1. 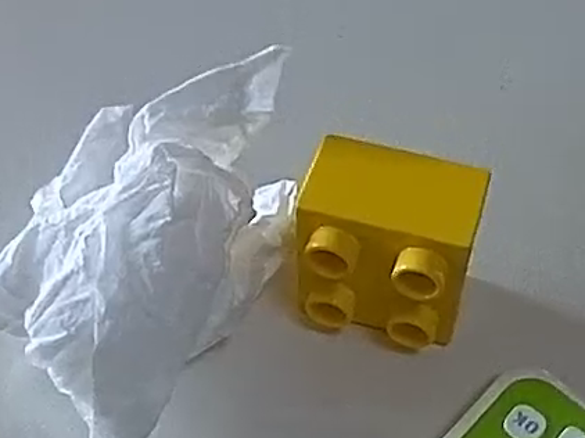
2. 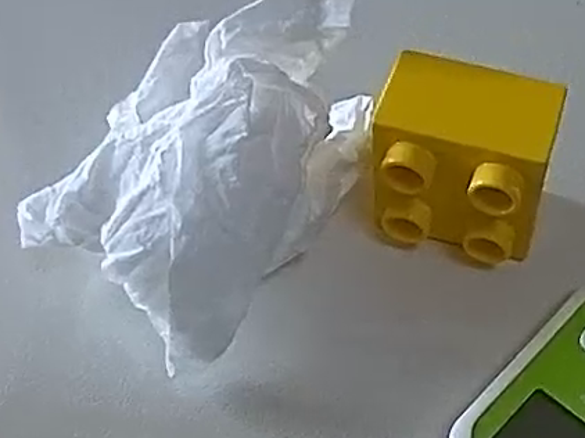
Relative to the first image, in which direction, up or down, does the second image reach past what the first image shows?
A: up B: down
B
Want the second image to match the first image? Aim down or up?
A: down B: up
B
